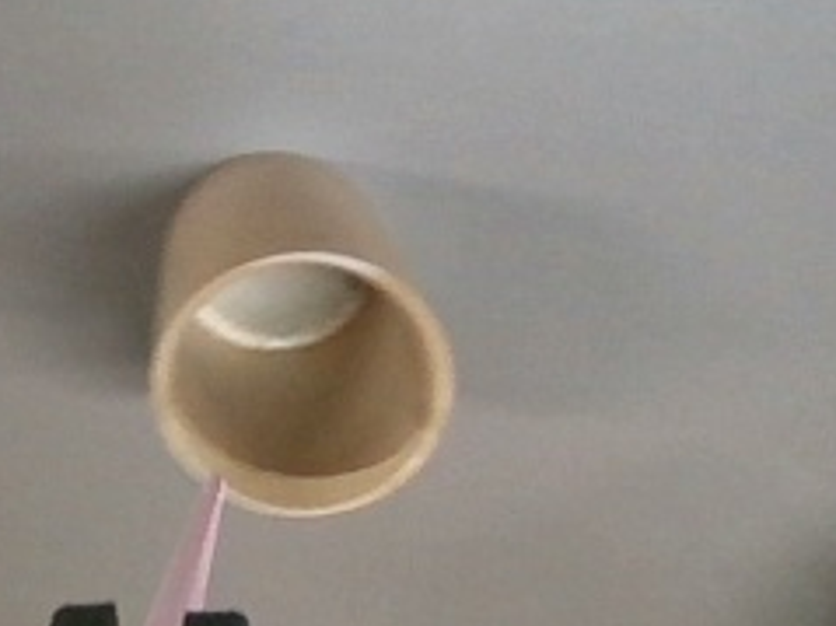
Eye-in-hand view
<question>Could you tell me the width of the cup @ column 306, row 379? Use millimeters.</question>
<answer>80</answer>
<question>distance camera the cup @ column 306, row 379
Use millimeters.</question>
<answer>458</answer>
